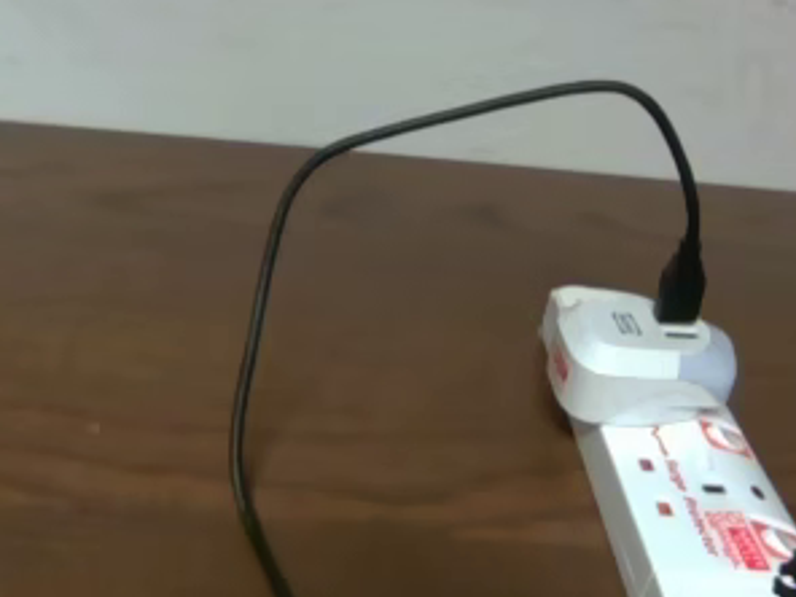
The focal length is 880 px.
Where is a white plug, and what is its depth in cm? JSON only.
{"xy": [700, 528], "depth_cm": 30.2}
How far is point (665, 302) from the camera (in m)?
0.353
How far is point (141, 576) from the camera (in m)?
0.295
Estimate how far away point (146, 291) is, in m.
0.445
